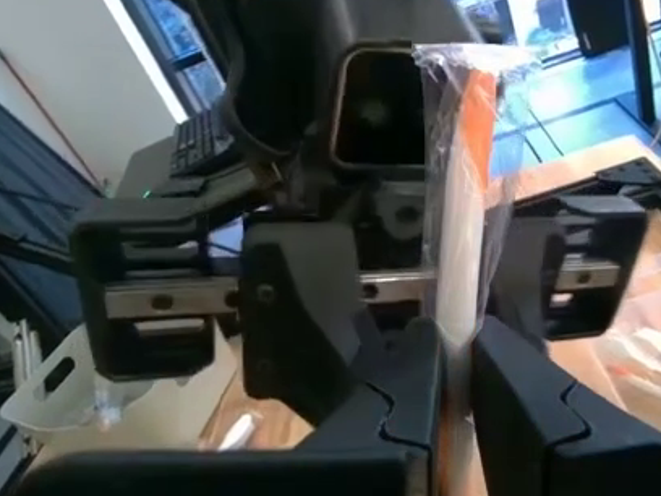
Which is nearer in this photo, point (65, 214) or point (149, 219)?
point (149, 219)

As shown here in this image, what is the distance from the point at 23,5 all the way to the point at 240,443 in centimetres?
359.7

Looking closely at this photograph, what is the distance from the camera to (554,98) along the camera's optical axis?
301.7 cm

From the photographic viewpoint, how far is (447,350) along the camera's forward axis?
92mm

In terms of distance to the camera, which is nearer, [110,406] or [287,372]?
[287,372]

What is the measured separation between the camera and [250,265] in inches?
5.79

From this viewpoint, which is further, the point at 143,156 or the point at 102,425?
the point at 143,156

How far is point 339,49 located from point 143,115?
12.155ft

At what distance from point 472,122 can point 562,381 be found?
0.149 feet

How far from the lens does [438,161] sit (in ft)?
0.297

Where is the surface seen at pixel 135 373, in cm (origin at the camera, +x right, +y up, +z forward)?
(-6.0, -3.9, 17.4)

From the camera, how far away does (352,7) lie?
0.156 metres

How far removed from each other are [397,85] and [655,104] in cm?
265.7

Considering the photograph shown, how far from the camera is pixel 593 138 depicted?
8.020 ft

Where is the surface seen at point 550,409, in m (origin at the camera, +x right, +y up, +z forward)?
(0.028, -0.020, 0.063)

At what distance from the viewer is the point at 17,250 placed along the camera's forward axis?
0.626 m

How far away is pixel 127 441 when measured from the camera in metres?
0.514

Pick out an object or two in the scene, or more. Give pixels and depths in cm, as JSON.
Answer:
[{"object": "wrapped orange toothbrush", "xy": [459, 164], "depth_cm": 8.8}]
